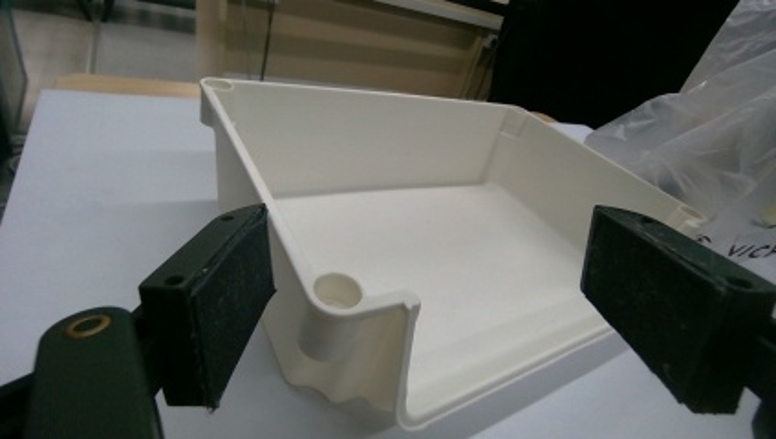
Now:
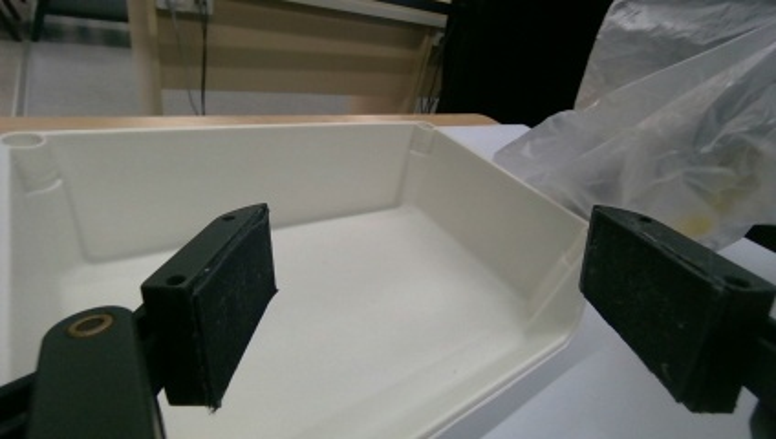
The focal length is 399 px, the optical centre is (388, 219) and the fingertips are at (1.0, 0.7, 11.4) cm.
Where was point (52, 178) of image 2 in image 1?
[231, 119]
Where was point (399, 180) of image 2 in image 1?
[487, 159]
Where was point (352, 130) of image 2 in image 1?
[448, 107]
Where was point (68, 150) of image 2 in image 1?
[240, 97]
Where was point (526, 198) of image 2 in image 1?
[618, 179]
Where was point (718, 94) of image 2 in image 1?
out of view
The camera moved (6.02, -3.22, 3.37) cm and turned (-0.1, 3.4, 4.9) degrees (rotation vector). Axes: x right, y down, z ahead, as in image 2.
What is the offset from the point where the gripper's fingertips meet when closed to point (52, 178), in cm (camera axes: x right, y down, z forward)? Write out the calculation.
In image 1: (231, 119)
Lens distortion: small
Without the rotation = (231, 119) rotated by (0.1, -3.4, -4.9) degrees = (195, 131)
Shift in x = 195 - 52 = 143 px
Pixels from centre = 195 - 388 = -193 px
Depth = (focal length * move right - pixels from centre * move ahead) / shift = (399 * 6.02 - (-193) * 3.37) / 143 = (2401.98 - (-650.41)) / 143 = 3052.39 / 143 = 21.3 cm
Right of the camera ~ -18.2 cm
Down from the camera ~ -2.2 cm
From the fingertips = (right, down, depth) - fingertips = (-18.2, -2.2, 21.3) - (1.0, 0.7, 11.4) = (-19.2, -2.9, 9.9) cm
Between the fingers? no
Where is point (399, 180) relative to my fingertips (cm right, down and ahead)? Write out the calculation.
In image 1: (487, 159)
Lens distortion: small
Without the rotation = (487, 159) rotated by (0.1, -3.4, -4.9) degrees = (457, 152)
Shift in x = 457 - 399 = 58 px
Pixels from centre = 457 - 388 = 69 px
Depth = (focal length * move right - pixels from centre * move ahead) / shift = (399 * 6.02 - 69 * 3.37) / 58 = (2401.98 - 232.53) / 58 = 2169.45 / 58 = 37.4 cm
Right of the camera = (x - centre x) * depth / focal length = (399 - 388) * 37.4 / 399 = 1.0 cm
Down from the camera = (y - centre y) * depth / focal length = (180 - 219) * 37.4 / 399 = -3.7 cm
From the fingertips = (right, down, depth) - fingertips = (1.0, -3.7, 37.4) - (1.0, 0.7, 11.4) = (0.0, -4.4, 26.0) cm
Between the fingers? no
